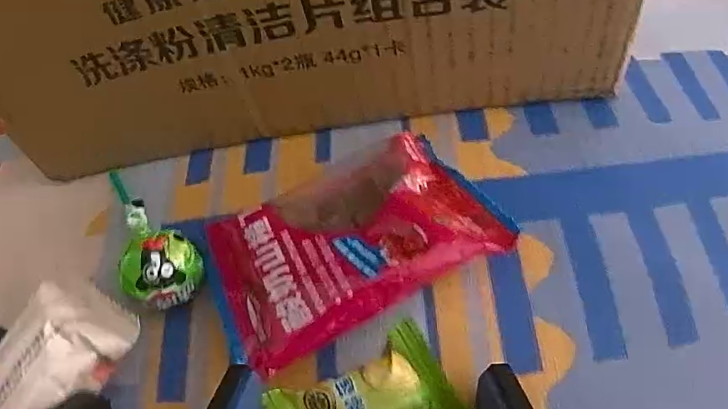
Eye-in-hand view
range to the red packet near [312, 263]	13 centimeters
